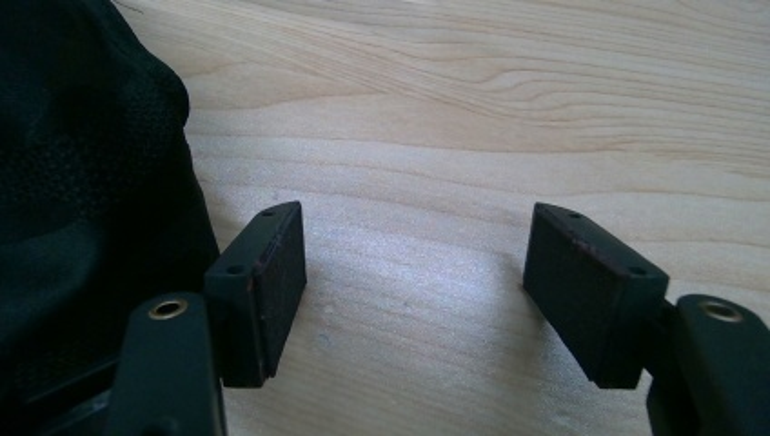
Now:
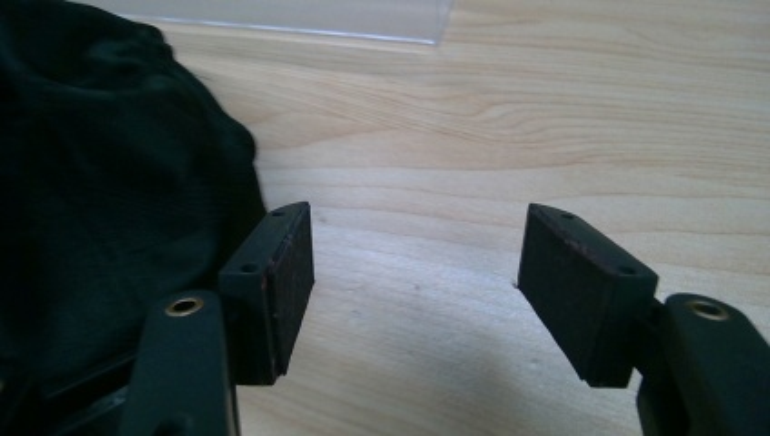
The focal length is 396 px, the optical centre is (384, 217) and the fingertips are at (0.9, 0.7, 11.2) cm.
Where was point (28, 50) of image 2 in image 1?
out of view
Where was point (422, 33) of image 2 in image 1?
out of view
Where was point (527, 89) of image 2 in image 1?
[546, 56]
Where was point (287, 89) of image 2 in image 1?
[246, 34]
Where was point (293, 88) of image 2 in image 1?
[252, 33]
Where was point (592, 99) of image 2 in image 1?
[625, 72]
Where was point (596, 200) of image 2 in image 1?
[634, 198]
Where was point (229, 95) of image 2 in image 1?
[167, 36]
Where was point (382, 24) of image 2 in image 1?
out of view
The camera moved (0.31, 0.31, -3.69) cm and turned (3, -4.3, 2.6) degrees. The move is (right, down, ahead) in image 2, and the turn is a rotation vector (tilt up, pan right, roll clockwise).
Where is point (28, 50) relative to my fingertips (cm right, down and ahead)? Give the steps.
Match in image 1: out of view, so can't triangulate
Depth ~ 14.0 cm
Right of the camera = (x - centre x) * depth / focal length = (28 - 384) * 14.0 / 396 = -12.6 cm
Down from the camera = (y - centre y) * depth / focal length = (50 - 217) * 14.0 / 396 = -5.9 cm
From the fingertips = (right, down, depth) - fingertips = (-12.6, -5.9, 14.0) - (0.9, 0.7, 11.2) = (-13.5, -6.6, 2.8) cm
Between the fingers? no
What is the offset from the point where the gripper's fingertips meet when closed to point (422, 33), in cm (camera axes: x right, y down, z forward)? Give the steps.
Match in image 1: out of view, so can't triangulate
Depth ~ 20.3 cm
Right of the camera = (x - centre x) * depth / focal length = (422 - 384) * 20.3 / 396 = 1.9 cm
Down from the camera = (y - centre y) * depth / focal length = (33 - 217) * 20.3 / 396 = -9.4 cm
From the fingertips = (right, down, depth) - fingertips = (1.9, -9.4, 20.3) - (0.9, 0.7, 11.2) = (1.0, -10.1, 9.1) cm
Between the fingers? no
